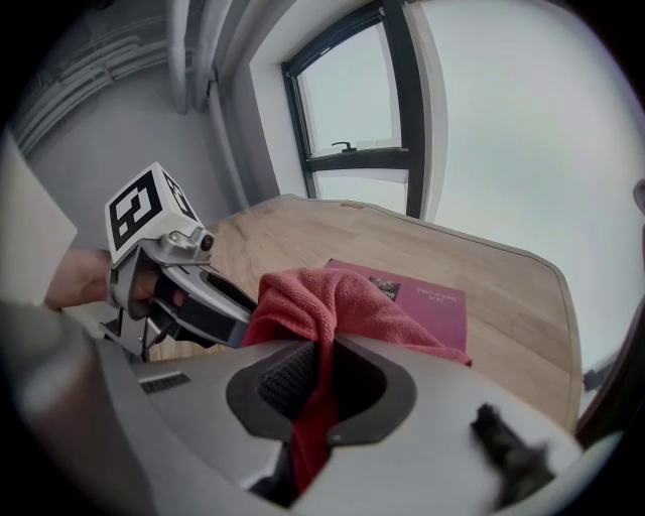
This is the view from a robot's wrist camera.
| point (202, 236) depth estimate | 0.131 meters |
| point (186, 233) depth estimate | 0.116 meters |
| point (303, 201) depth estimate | 0.779 meters |
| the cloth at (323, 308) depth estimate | 0.100 meters |
